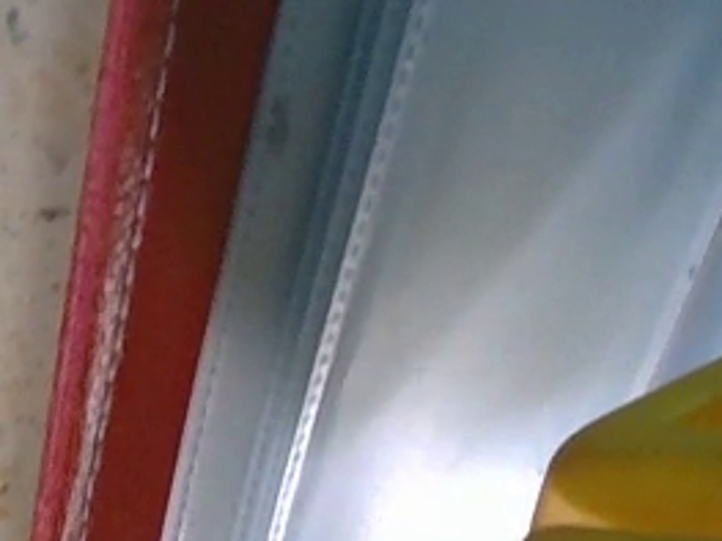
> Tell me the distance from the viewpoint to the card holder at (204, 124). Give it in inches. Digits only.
3.0
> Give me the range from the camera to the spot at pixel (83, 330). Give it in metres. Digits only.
0.082
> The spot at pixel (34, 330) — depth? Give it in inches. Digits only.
3.3
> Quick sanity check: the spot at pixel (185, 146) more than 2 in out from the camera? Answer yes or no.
yes
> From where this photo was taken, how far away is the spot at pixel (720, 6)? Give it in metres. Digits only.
0.101
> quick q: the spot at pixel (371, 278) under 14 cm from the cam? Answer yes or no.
yes
